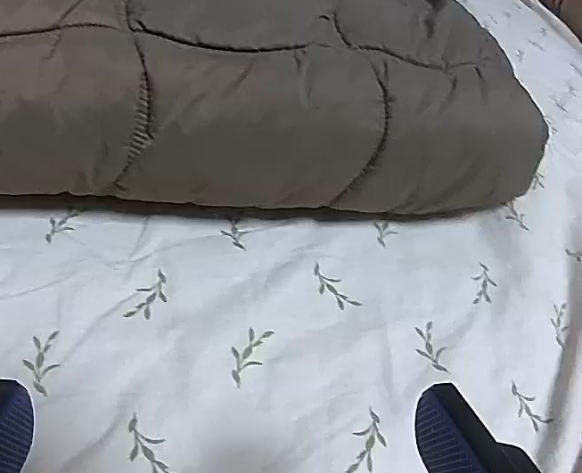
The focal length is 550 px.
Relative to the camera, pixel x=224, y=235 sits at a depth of 253mm.
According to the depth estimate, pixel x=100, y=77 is 194mm from the camera.
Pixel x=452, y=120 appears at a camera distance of 238mm.
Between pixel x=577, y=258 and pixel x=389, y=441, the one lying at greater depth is pixel x=577, y=258.
